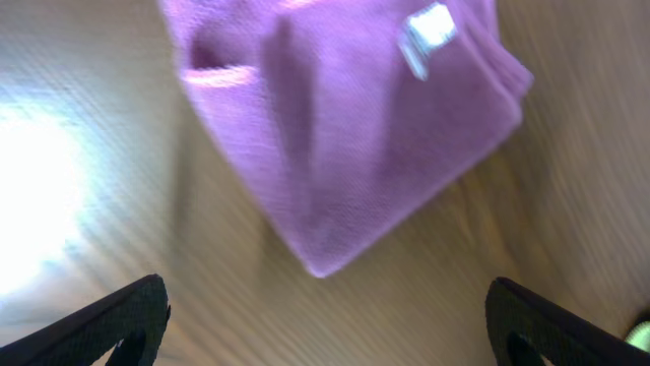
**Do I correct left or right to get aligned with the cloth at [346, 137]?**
right

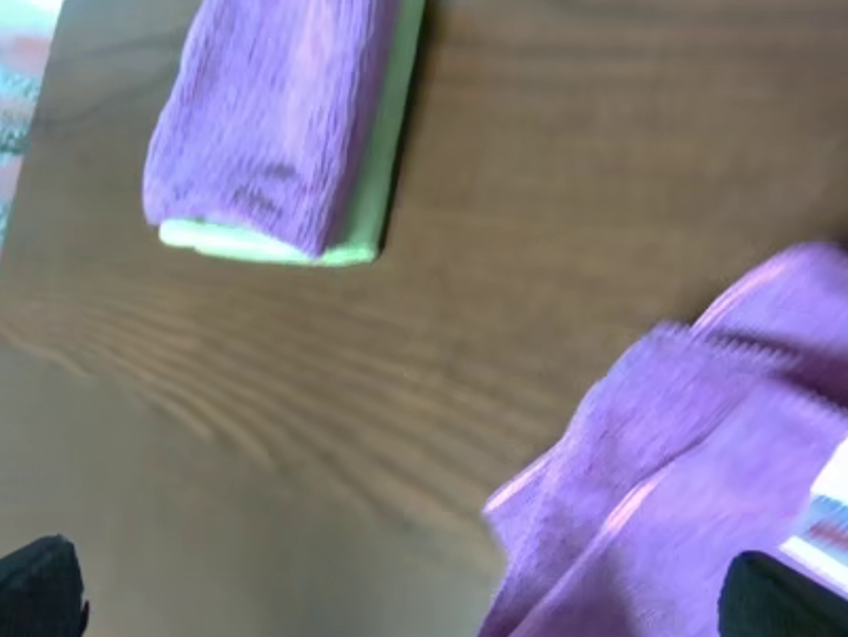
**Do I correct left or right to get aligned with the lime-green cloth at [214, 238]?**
left

